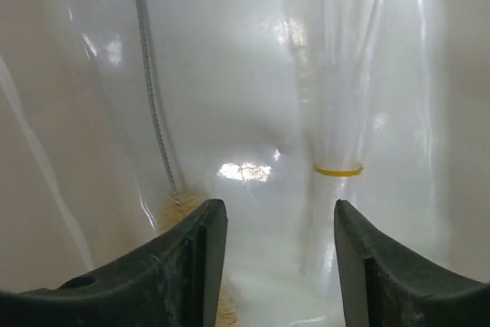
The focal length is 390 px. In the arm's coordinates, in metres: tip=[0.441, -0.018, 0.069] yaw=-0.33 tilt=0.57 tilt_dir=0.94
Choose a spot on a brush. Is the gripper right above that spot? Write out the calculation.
Brush: at (182, 202)
Where the gripper would land: (265, 165)
Offset right in the picture ≈ -0.043 m
Offset up in the picture ≈ -0.017 m
Picture right, in the arm's axes = (cos(yaw), sin(yaw)) = (cos(-0.33), sin(-0.33)) = (0.946, -0.324)
Picture up, in the arm's axes = (-sin(yaw), cos(yaw)) = (0.324, 0.946)
Move = offset right · picture right + offset up · picture up = -0.043 · (0.946, -0.324) + (-0.017) · (0.324, 0.946) = (-0.046, -0.002) m
Goal = tip + move = (0.441, -0.018) + (-0.046, -0.002) = (0.395, -0.020) m
Length of the move = √((-0.046)² + (-0.002)²) = 0.046 m
Lined up (within 0.02 m)? 0.046 ≥ 0.02, so no
